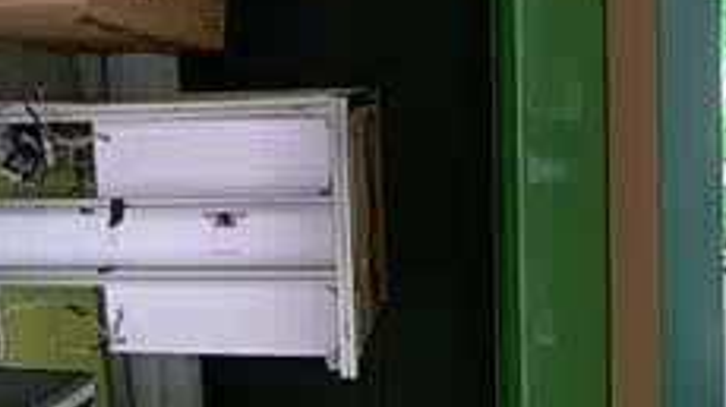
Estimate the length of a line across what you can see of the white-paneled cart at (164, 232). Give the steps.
Physical size ≈ 32.9 cm
Edge pixels: (164, 105), (164, 351)
Size in the image = 351 - 105 = 246 px
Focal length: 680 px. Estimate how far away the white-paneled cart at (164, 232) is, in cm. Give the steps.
Distance from the camera = focal length * physical size / size in the image = 680 * 32.9 / 246 = 90.9 cm
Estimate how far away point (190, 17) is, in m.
1.006
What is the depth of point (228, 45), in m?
1.260
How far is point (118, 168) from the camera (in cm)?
88.6
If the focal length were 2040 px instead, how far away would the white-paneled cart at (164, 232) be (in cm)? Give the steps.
Distance from the camera = focal length * physical size / size in the image = 2040 * 32.9 / 246 = 272.8 cm
